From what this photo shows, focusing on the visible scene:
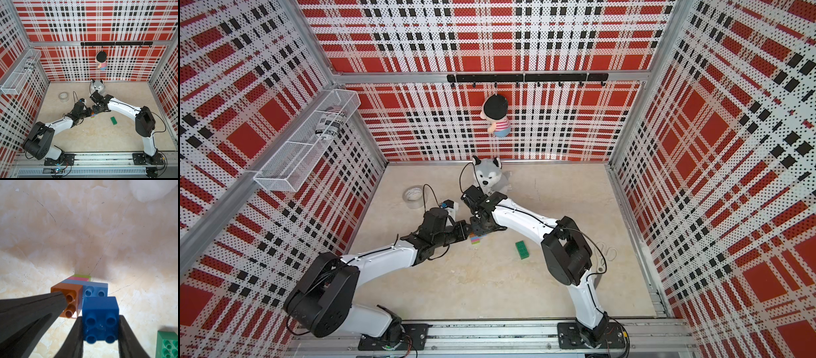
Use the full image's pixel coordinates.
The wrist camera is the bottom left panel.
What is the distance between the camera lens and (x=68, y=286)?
122 millimetres

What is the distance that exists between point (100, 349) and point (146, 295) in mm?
133

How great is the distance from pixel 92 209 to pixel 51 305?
15.4 cm

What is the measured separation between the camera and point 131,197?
0.158 meters

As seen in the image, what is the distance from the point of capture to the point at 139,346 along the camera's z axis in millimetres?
59

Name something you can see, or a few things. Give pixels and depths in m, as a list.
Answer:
- longer light blue brick (94, 290): 0.124 m
- orange brick (73, 290): 0.110 m

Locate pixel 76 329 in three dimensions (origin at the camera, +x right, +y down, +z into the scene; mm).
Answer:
(-9, 43, 78)

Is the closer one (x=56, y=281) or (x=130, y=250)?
(x=130, y=250)

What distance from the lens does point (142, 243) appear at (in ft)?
0.535

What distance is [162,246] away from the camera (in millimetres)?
158

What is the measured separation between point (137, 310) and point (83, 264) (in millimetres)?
126

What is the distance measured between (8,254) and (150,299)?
0.913 ft

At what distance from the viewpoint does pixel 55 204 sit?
18.2 centimetres

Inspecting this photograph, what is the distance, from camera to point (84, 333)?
0.085 meters

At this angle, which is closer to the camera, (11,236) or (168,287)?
(168,287)

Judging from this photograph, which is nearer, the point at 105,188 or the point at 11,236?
the point at 105,188

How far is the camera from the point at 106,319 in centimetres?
7.9

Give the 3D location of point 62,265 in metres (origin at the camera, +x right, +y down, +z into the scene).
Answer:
(-0.048, -0.007, 0.192)
